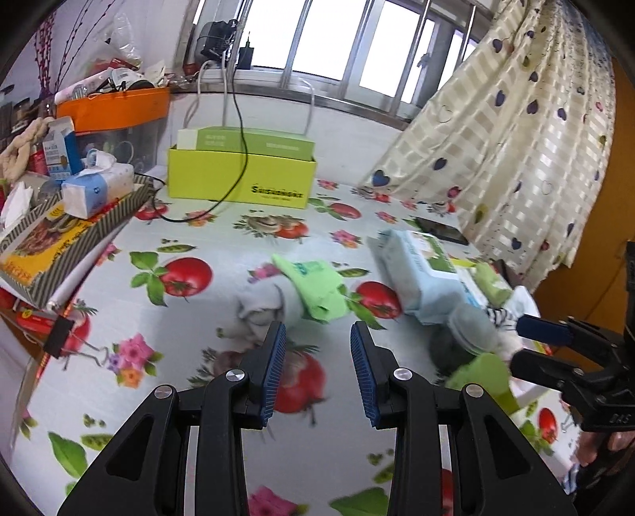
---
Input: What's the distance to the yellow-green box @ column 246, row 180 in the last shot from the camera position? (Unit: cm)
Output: 40.3 centimetres
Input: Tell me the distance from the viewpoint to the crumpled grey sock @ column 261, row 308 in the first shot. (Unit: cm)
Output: 20.1 centimetres
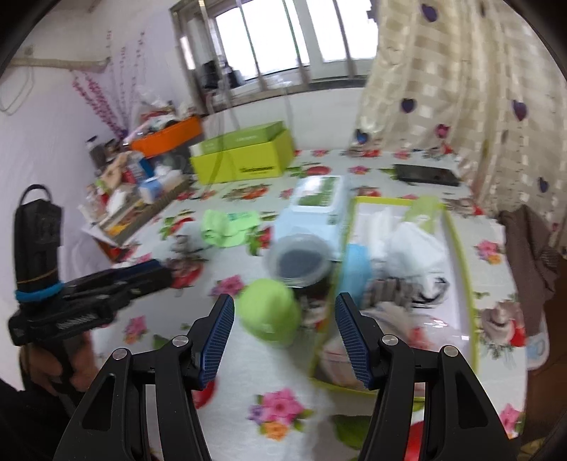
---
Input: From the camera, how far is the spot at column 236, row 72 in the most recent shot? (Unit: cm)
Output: 58.3 centimetres
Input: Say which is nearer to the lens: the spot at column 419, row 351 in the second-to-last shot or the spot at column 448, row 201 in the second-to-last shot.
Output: the spot at column 419, row 351 in the second-to-last shot
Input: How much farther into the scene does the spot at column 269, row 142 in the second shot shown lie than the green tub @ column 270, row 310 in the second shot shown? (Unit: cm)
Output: 30.1 centimetres
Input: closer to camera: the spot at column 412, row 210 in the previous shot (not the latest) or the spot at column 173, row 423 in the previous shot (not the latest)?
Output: the spot at column 173, row 423 in the previous shot (not the latest)
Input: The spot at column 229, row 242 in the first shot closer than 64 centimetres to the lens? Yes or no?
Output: yes
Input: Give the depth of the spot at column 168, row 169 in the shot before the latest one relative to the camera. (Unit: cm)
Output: 35.6 centimetres
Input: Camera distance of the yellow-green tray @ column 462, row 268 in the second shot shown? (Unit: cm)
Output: 19.4 centimetres
